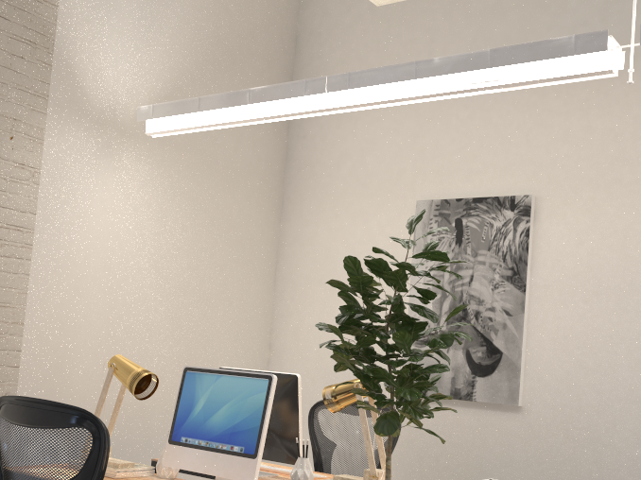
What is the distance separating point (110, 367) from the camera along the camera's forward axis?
3.51 meters

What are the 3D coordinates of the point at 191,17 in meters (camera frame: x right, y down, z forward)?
(-0.78, -1.34, 5.15)

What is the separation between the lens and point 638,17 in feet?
15.3

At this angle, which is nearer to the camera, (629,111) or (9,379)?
(9,379)

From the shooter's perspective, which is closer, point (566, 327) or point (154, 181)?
point (566, 327)

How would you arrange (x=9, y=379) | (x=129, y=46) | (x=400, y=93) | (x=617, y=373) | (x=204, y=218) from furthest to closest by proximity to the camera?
(x=204, y=218), (x=129, y=46), (x=617, y=373), (x=9, y=379), (x=400, y=93)

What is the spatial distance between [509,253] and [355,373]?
2.47 metres

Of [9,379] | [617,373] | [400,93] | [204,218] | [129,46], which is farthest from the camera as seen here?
[204,218]

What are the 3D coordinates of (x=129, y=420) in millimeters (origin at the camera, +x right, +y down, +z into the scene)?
(-1077, 1017, 4653)

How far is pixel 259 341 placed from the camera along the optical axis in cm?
561

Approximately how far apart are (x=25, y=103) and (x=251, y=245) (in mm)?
1871

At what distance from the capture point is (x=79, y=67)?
14.6 feet

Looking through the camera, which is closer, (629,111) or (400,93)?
(400,93)

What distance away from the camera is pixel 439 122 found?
17.2 feet

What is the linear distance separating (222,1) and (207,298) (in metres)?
1.87

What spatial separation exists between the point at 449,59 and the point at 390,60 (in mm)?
2240

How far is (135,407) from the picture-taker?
4.69 m

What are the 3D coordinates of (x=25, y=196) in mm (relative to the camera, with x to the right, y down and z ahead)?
(-1462, -218, 4147)

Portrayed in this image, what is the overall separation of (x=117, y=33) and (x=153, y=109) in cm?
67

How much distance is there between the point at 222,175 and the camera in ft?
17.5

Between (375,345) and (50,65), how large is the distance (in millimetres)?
2491

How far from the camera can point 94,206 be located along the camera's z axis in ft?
14.7

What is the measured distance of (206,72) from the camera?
525 cm
